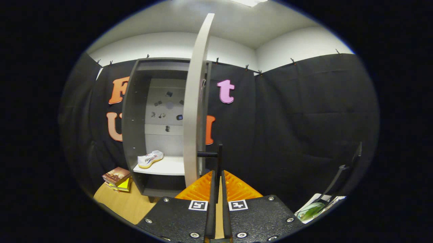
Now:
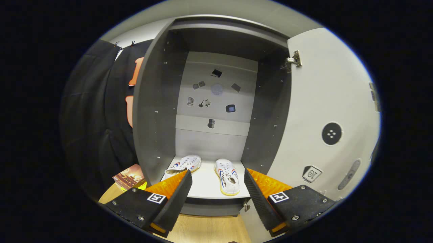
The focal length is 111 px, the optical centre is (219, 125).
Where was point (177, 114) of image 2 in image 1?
[145, 123]
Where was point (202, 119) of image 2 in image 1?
[161, 126]
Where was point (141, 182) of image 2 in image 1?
[123, 178]
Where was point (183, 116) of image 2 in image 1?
[149, 125]
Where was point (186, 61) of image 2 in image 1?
[149, 86]
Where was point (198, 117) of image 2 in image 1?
[158, 125]
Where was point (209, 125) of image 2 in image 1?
[166, 130]
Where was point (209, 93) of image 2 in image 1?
[165, 108]
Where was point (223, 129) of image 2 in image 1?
[176, 132]
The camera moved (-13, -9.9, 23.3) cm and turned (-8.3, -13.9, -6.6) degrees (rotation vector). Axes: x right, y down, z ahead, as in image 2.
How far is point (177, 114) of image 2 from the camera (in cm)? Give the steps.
Same point in image 1: (145, 123)
Lens distortion: too large to triangulate
Estimated depth: about 48.1 cm
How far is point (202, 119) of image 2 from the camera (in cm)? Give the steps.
Same point in image 1: (161, 126)
Lens distortion: too large to triangulate
Estimated depth: about 50.0 cm
